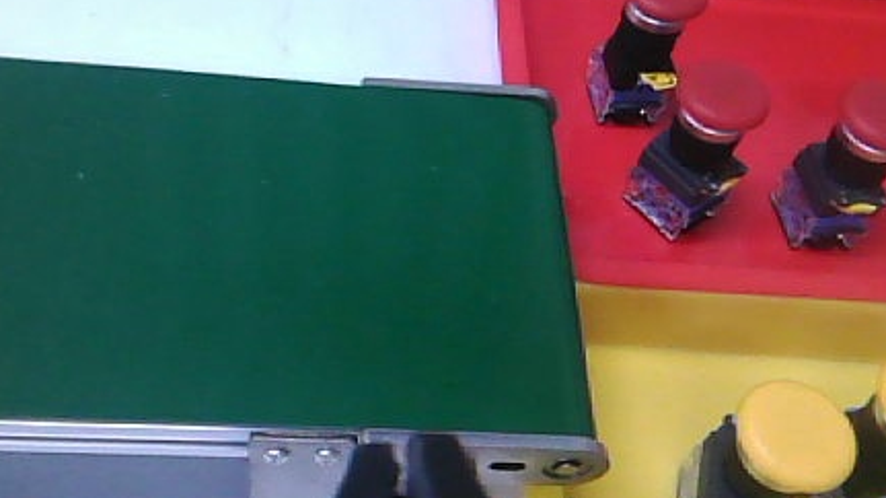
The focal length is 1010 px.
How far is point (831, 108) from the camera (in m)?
0.52
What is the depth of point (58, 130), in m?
0.36
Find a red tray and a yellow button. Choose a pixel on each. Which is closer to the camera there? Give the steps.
Red tray: pixel (823, 7), depth ≈ 56.9 cm
Yellow button: pixel (794, 439), depth ≈ 31.7 cm
Compare the depths: 31.7 < 56.9
Closer to the camera: yellow button
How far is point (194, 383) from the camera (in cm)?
31.4
